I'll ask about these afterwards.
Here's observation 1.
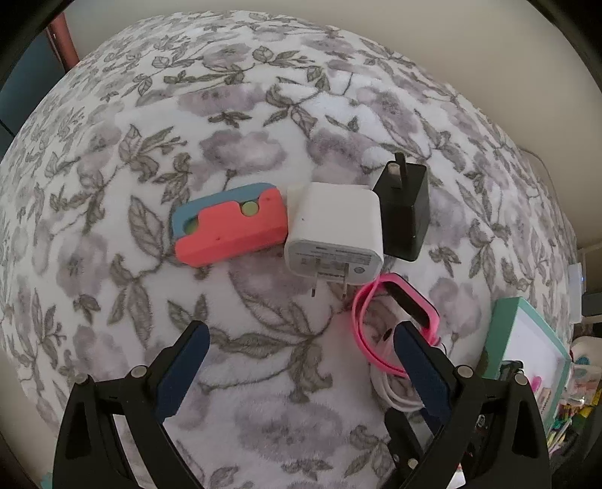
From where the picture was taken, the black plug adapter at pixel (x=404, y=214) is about 11.4 cm away.
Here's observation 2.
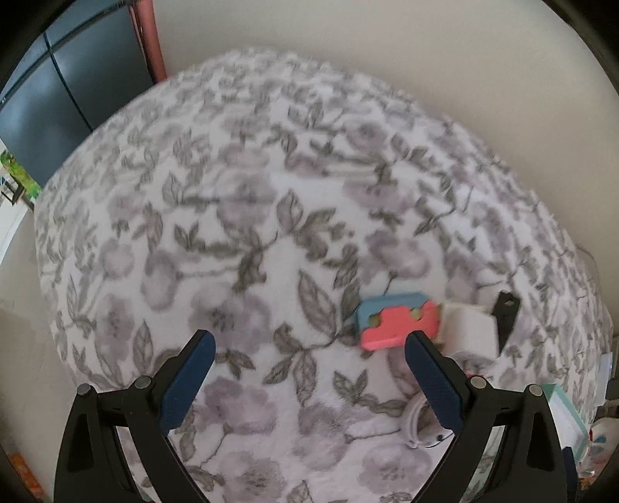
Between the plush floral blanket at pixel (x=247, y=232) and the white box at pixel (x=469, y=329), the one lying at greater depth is the plush floral blanket.
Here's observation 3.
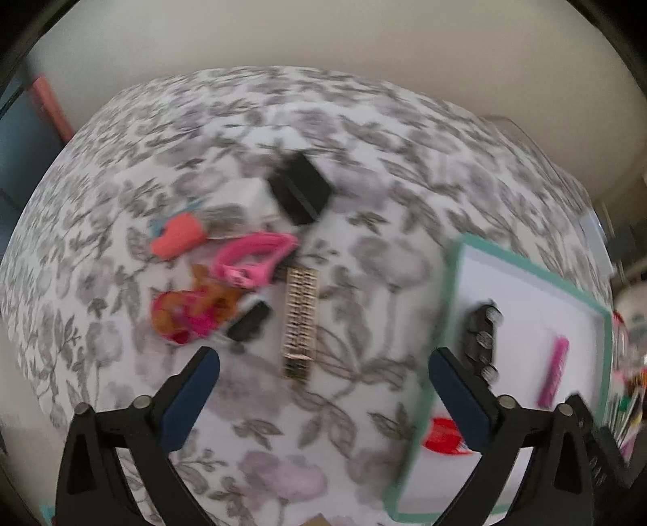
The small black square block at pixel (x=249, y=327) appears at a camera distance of 17.1 cm.
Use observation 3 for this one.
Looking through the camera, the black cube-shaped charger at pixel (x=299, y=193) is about 18.1 cm away.
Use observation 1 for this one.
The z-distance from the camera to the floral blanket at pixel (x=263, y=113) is 17.1 cm.
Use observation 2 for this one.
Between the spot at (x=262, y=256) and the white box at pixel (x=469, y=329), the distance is 18.3 cm.
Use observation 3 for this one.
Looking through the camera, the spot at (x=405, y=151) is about 25.2 cm away.
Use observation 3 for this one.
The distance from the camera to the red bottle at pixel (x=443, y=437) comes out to 13.4 cm.
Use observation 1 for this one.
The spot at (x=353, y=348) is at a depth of 14.2 cm.
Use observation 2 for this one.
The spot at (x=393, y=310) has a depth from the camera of 17.9 cm.
